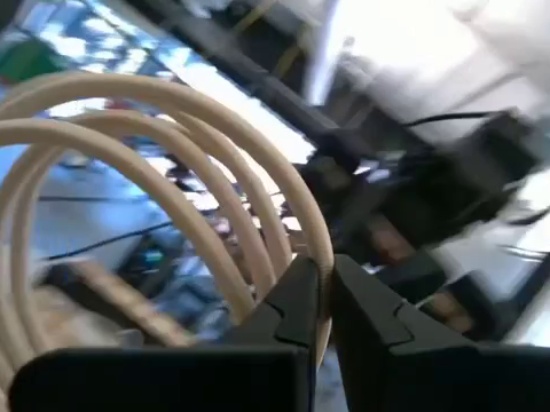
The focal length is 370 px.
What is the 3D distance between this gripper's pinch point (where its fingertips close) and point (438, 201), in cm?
19.1

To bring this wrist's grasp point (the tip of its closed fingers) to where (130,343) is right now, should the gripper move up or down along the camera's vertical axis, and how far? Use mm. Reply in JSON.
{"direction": "down", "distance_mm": 229}

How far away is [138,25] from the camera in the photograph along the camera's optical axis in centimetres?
476.9

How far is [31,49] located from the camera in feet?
14.77

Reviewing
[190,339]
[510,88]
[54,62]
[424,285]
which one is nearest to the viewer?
[424,285]

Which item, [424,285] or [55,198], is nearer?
[424,285]

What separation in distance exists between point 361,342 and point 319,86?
13.158ft

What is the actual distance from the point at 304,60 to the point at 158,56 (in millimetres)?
1856

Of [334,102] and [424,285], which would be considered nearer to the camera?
[424,285]

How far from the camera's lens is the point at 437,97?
3.81 meters

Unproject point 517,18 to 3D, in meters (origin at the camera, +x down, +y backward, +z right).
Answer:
(-1.278, -2.448, 1.652)

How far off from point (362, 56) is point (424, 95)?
2.629ft

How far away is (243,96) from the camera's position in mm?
4802

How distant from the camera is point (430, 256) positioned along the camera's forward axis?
26.1cm

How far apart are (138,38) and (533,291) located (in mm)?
5204

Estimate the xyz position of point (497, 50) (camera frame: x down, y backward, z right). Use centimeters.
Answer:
(-119.9, -278.0, 172.1)

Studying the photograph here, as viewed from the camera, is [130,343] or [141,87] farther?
[130,343]

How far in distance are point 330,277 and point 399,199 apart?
0.20 m

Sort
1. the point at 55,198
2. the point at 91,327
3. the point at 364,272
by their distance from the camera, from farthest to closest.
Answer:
the point at 55,198 > the point at 91,327 > the point at 364,272

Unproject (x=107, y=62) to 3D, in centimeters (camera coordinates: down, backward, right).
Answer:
(-182.4, -478.2, -212.4)

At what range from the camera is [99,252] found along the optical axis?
3.06m

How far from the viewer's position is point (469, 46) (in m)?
2.95

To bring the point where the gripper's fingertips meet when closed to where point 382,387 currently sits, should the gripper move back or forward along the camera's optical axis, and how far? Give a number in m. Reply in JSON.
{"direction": "back", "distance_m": 0.050}

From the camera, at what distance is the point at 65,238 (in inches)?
116.18

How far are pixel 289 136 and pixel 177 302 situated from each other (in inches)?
106.02

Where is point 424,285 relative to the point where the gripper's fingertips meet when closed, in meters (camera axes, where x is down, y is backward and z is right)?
(0.037, -0.150, 0.092)

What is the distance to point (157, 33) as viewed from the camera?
4.77 meters
